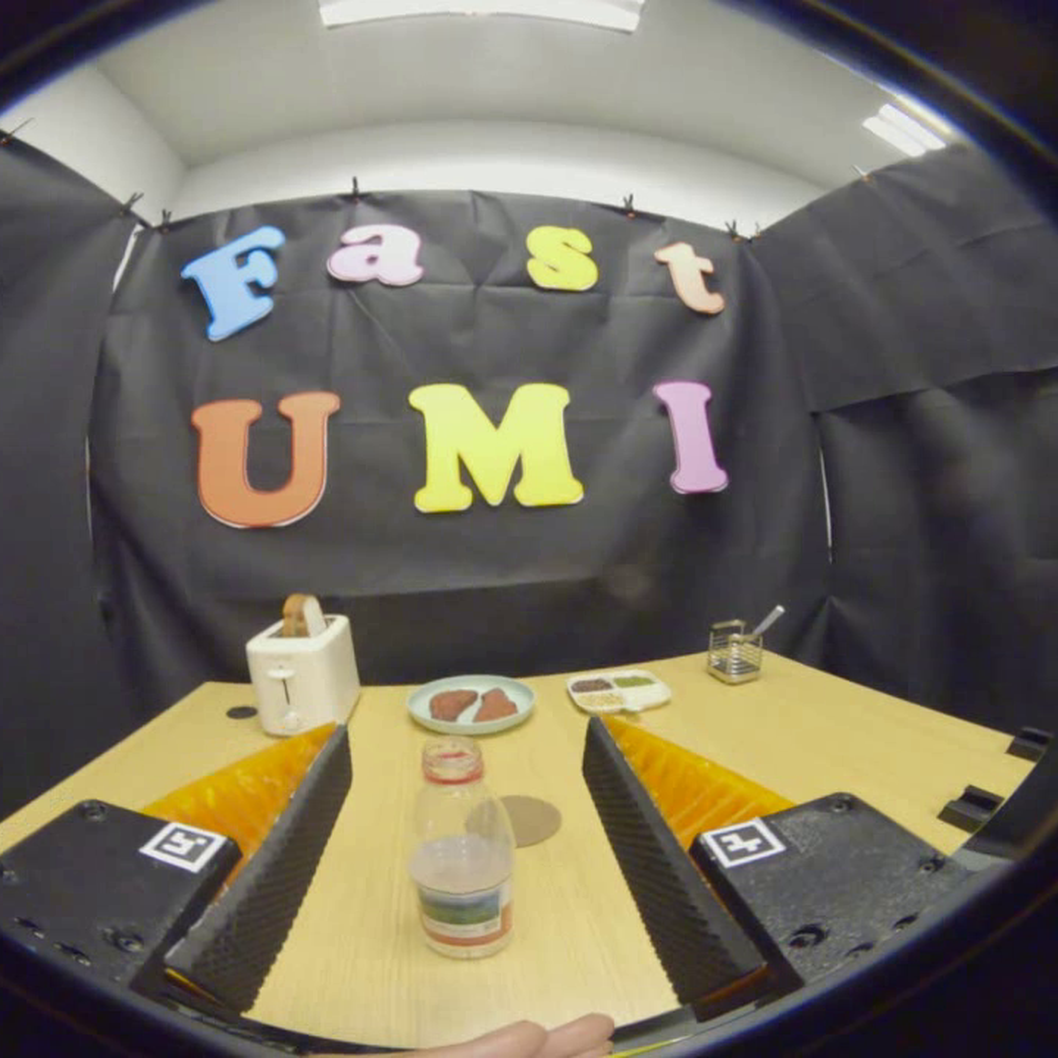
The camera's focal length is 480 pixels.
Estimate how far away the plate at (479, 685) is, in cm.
74.9
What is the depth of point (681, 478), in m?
0.97
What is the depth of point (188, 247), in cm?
86.2
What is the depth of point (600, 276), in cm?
98.5
